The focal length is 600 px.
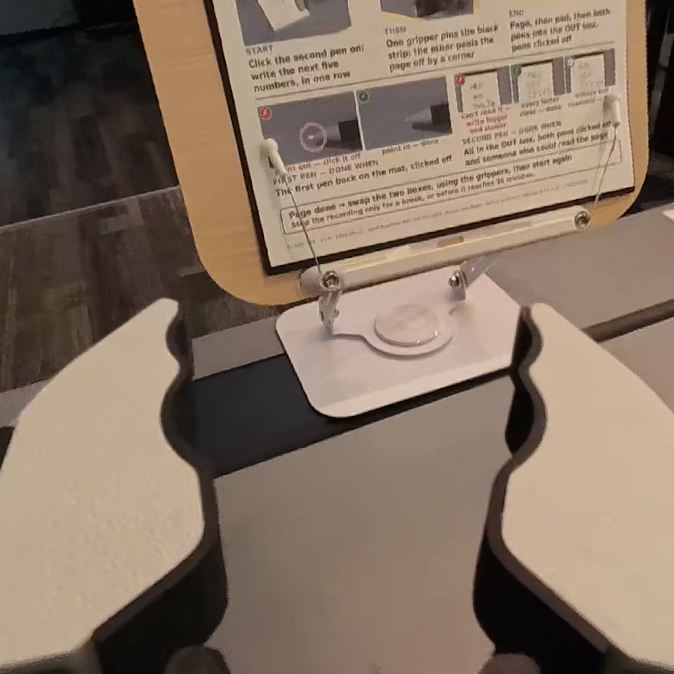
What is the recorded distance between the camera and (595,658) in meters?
0.061

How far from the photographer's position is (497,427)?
46.4cm

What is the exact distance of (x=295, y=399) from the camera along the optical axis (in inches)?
20.14

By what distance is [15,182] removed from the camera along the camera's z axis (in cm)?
305.7

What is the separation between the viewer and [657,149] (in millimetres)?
2585

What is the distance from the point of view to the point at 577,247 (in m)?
0.667
